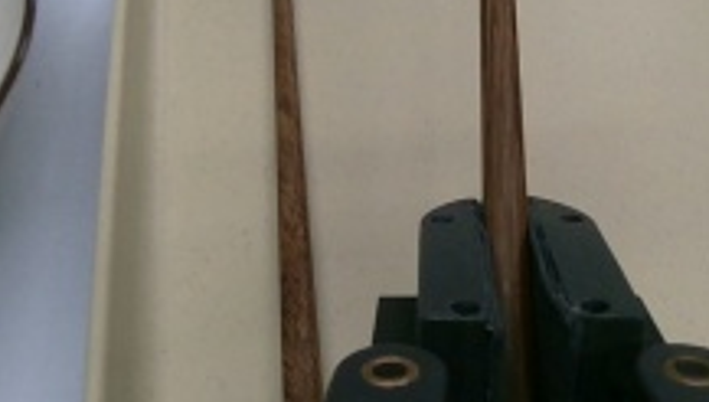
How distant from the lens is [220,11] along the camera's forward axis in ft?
0.63

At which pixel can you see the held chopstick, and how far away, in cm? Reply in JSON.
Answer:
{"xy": [494, 73], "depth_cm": 11.3}

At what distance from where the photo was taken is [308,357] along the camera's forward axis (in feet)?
0.42

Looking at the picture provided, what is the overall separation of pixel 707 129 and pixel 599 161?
0.107ft

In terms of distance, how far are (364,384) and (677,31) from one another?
16.8 cm

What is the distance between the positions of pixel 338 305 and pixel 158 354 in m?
0.03

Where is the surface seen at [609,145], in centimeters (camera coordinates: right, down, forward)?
(6.1, -1.3, 16.4)

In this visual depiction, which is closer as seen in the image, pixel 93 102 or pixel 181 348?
pixel 181 348

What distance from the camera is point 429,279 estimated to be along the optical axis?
0.08 meters

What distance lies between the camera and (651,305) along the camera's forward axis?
0.448ft

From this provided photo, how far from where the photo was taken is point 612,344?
0.234 feet

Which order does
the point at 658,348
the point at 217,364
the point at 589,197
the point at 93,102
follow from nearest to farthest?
1. the point at 658,348
2. the point at 217,364
3. the point at 589,197
4. the point at 93,102

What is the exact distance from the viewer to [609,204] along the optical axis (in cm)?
15.3

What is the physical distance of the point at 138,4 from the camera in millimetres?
183

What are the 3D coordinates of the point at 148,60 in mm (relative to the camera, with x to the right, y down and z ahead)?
(-49, -34, 176)

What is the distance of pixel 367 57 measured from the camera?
0.18 meters

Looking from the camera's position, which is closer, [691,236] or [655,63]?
[691,236]

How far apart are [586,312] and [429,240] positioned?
0.91 inches
